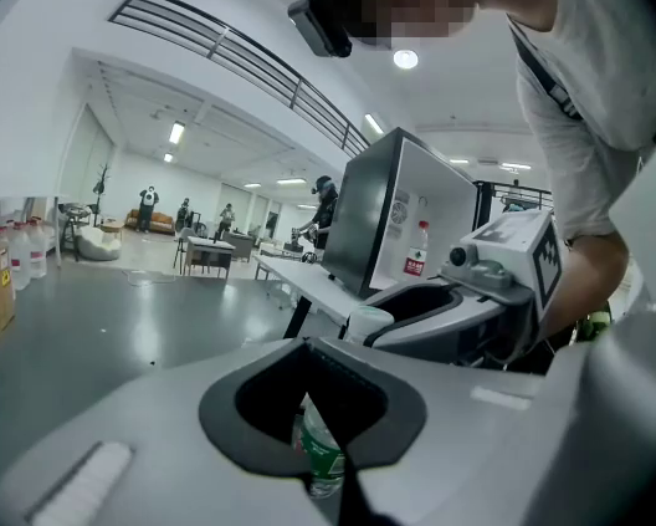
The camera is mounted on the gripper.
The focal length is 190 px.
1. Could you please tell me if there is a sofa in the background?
Yes, there is a sofa at the back of the room.
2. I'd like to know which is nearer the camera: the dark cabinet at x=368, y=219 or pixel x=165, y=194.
dark cabinet at x=368, y=219
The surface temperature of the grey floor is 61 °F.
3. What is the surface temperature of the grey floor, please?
61 °F
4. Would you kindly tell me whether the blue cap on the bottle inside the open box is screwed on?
The cap is red, not blue.
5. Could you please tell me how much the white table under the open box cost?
Can't tell from the photo.
